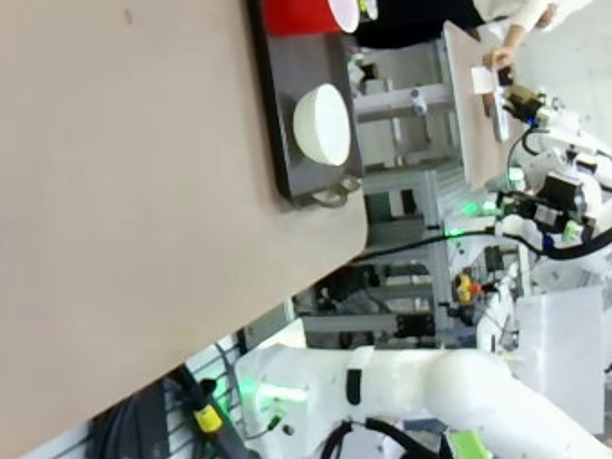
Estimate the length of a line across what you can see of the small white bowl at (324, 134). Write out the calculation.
Physical size ≈ 10.5 cm
Opposite edges: (314, 89), (329, 163)
Apparent size = √((329 − 314)² + (163 − 89)²) = 76 px
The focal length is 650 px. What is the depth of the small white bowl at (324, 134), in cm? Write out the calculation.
Distance = focal length × physical size ÷ apparent size = 650 × 10.5 ÷ 76 = 89.8 cm
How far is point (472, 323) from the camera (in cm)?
232.0
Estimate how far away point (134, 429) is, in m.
0.772
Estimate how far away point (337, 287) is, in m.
2.888
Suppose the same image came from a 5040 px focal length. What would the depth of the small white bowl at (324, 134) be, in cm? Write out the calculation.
Distance = focal length × physical size ÷ apparent size = 5040 × 10.5 ÷ 76 = 696.3 cm
